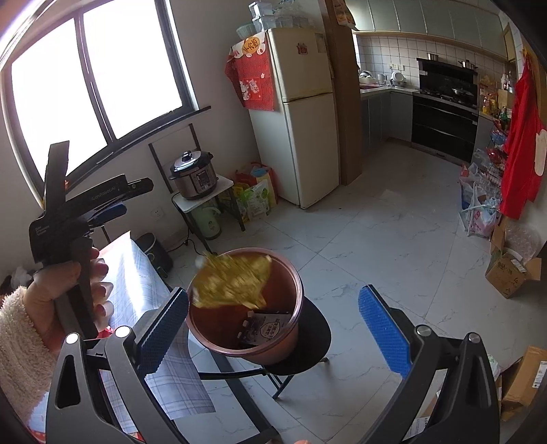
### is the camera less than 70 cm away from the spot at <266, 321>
Yes

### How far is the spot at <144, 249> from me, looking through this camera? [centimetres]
In this image, the depth of the spot at <144, 249> is roughly 131 cm.

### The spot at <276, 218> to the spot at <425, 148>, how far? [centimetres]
In the real scene, the spot at <276, 218> and the spot at <425, 148> are separated by 227 cm, point to point.

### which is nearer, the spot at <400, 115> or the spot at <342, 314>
Of the spot at <400, 115> and the spot at <342, 314>, the camera is closer to the spot at <342, 314>.

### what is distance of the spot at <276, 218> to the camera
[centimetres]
The camera's distance to the spot at <276, 218> comes out to 169 cm.

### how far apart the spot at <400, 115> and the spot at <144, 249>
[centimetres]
distance from the spot at <400, 115> to the spot at <144, 249> is roughly 321 cm

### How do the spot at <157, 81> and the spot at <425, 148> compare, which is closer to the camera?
Checking the spot at <157, 81> against the spot at <425, 148>, the one with less depth is the spot at <157, 81>.

